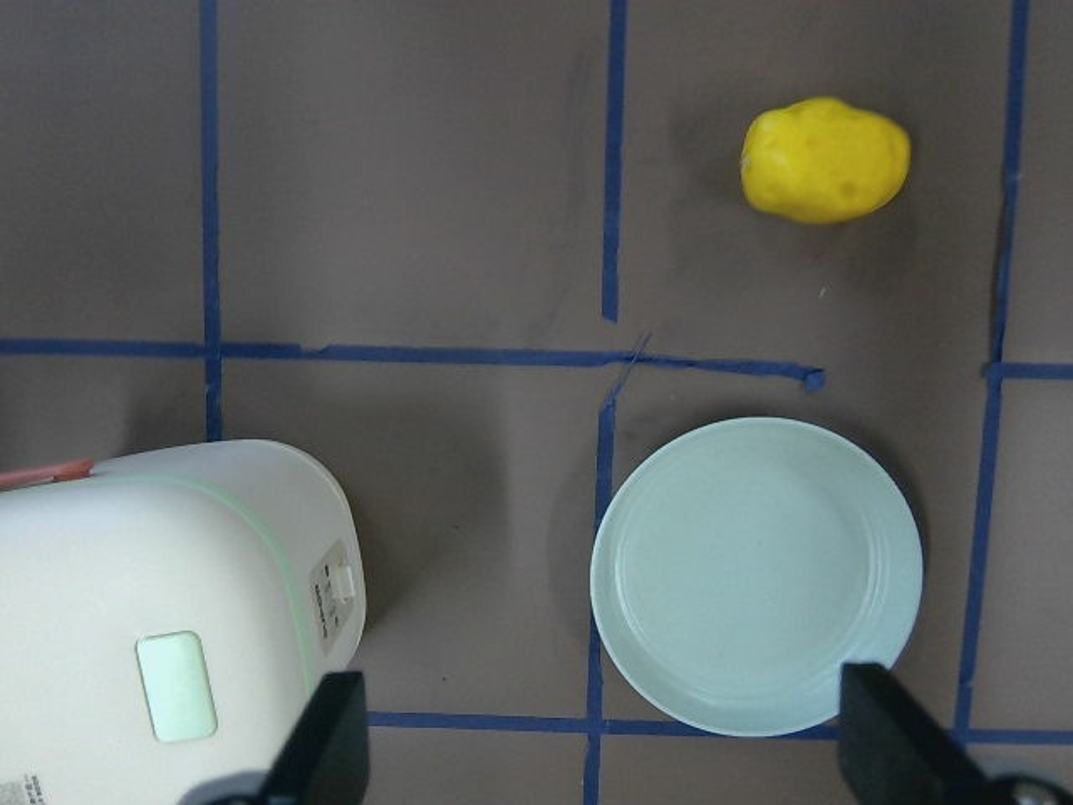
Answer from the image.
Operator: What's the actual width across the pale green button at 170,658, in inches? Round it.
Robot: 1 inch.
